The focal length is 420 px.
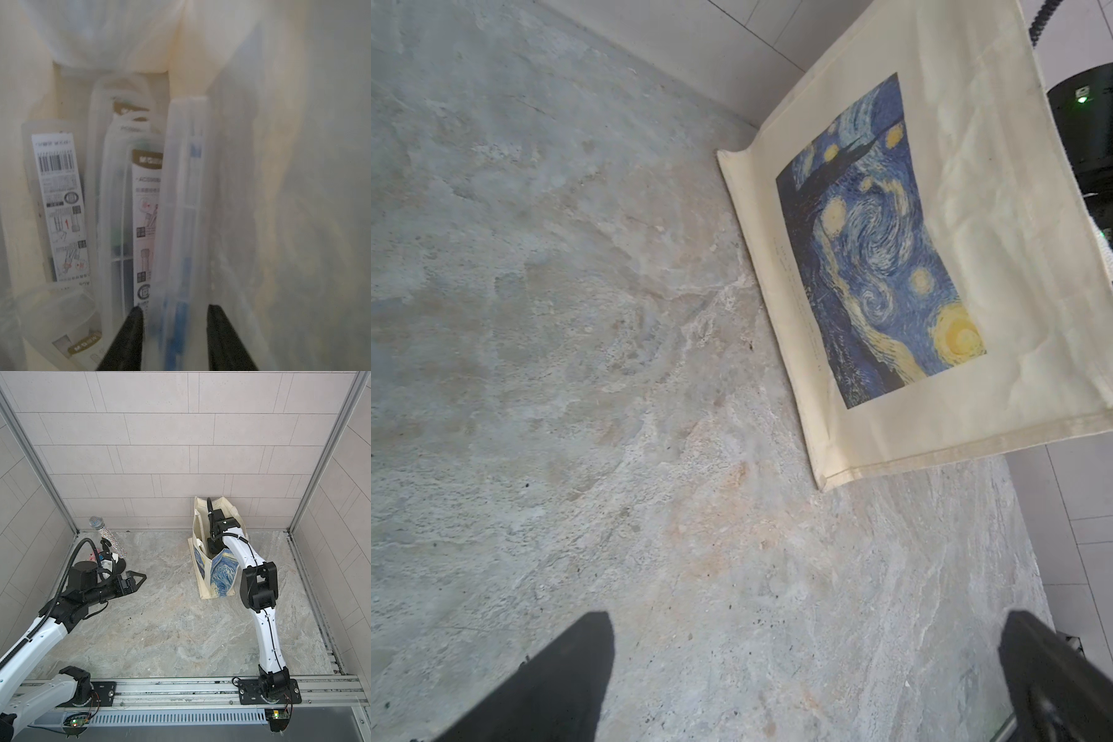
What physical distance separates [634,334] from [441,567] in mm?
176

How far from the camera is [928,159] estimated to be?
0.271 meters

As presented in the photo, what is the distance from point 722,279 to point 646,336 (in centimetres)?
10.0

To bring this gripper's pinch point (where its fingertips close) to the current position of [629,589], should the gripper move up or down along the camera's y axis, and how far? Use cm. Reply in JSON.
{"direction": "down", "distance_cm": 7.9}

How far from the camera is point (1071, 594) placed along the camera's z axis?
1.946 feet

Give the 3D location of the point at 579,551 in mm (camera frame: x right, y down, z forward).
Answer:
(-98, 106, 275)

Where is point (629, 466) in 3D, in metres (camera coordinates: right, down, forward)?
(-0.077, 0.064, 0.309)

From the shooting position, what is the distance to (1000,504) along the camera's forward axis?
574mm

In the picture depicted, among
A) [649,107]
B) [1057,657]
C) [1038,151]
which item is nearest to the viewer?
[1057,657]

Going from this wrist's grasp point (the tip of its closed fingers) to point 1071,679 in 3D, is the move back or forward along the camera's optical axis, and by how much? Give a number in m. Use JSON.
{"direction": "back", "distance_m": 0.032}

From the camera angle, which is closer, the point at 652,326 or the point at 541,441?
the point at 541,441

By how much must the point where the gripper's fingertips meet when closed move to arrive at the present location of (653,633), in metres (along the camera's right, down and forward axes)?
(-0.072, 0.107, 0.188)

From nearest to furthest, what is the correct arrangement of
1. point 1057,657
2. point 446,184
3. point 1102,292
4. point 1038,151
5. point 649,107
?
point 1057,657 < point 1102,292 < point 1038,151 < point 446,184 < point 649,107

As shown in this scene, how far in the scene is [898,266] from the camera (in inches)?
11.69

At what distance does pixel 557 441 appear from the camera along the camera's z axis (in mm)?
290

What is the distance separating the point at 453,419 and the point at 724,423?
0.177 meters

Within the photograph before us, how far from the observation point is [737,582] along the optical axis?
32.0cm

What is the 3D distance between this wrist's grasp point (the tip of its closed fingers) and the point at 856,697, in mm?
338

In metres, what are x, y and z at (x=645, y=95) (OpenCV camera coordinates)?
(-0.089, -0.252, 0.440)

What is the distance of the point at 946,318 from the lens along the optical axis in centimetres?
27.5

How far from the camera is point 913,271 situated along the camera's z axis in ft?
0.948

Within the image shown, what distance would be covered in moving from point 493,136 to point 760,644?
40.3cm

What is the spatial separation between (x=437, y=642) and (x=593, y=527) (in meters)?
0.085

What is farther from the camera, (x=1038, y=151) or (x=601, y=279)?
(x=601, y=279)

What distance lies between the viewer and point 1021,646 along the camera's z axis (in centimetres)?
7.4

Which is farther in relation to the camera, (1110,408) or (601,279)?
(601,279)

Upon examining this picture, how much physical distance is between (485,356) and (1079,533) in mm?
815
